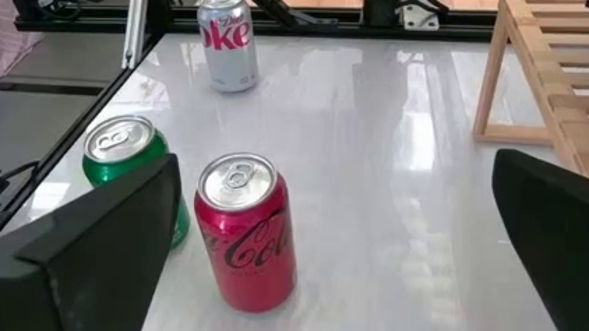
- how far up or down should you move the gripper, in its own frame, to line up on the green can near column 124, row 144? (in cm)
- 9.6 cm down
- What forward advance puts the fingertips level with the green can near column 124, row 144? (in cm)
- 21.7 cm
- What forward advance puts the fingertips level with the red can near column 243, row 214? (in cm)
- 15.1 cm
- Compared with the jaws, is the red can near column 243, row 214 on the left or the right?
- left
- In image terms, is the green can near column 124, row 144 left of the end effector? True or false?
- true
